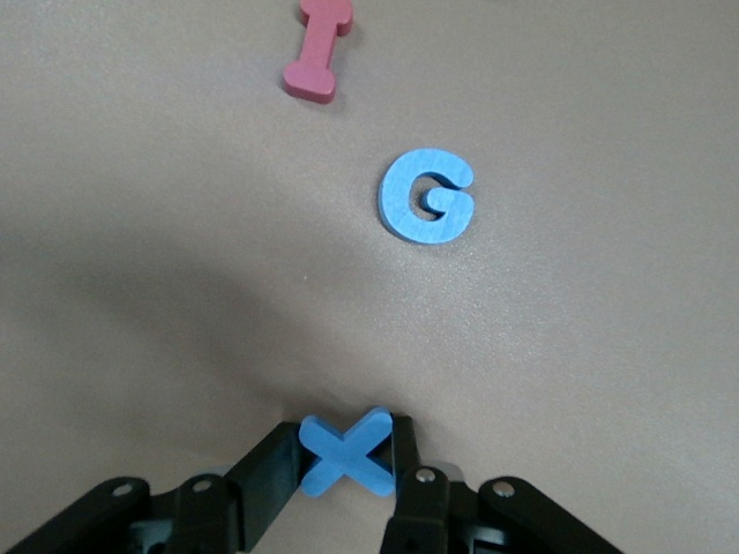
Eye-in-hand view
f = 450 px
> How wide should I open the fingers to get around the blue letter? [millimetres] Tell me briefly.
30 mm or so.
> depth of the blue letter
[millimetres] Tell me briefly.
Depth: 146 mm.
